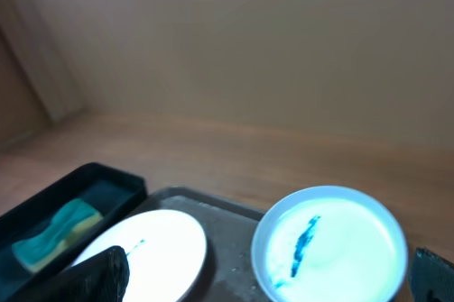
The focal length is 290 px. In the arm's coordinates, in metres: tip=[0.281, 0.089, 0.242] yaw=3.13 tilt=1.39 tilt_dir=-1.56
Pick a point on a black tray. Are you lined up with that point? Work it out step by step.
Black tray: pixel (227, 295)
Going straight down, the gripper lands: below the image
Gap right in the image ≈ -0.082 m
Gap up in the image ≈ 0.135 m
Image right, in the arm's axes = (cos(yaw), sin(yaw)) = (cos(3.13), sin(3.13)) = (-1.000, 0.012)
Image up, in the arm's axes = (-sin(yaw), cos(yaw)) = (-0.012, -1.000)
Move = gap right × image right + gap up × image up = -0.082 × (-1.000, 0.012) + 0.135 × (-0.012, -1.000) = (0.080, -0.136) m
New position = tip + move = (0.281, 0.089) + (0.080, -0.136) = (0.361, -0.047) m
Distance to move = √(0.080² + (-0.136)²) = 0.158 m
Lined up (within 0.02 m)? 0.158 ≥ 0.02, so no
